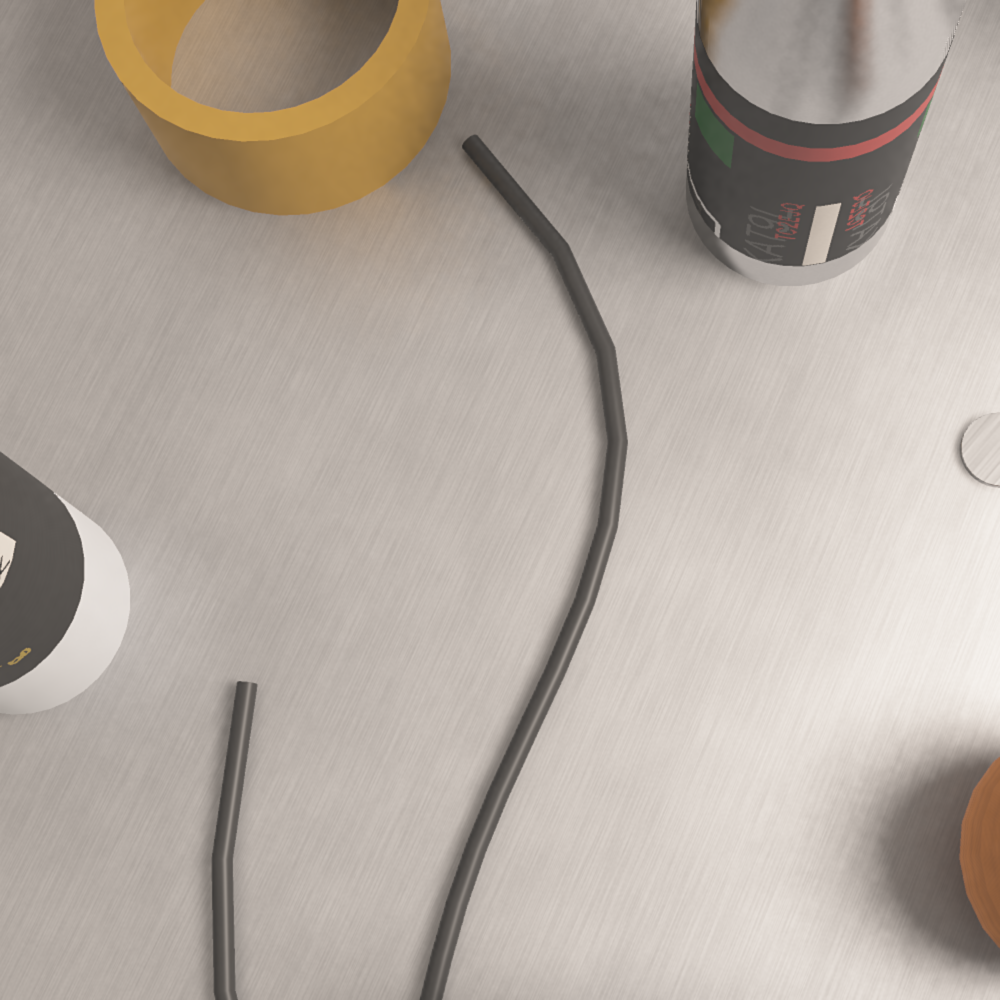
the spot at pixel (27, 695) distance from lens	44.2 centimetres.
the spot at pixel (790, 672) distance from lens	45.0 centimetres.
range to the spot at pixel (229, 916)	44.1 centimetres.
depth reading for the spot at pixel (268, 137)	44.7 centimetres.
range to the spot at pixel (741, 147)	40.6 centimetres.
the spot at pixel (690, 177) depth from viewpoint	46.1 centimetres.
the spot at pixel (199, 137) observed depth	45.2 centimetres.
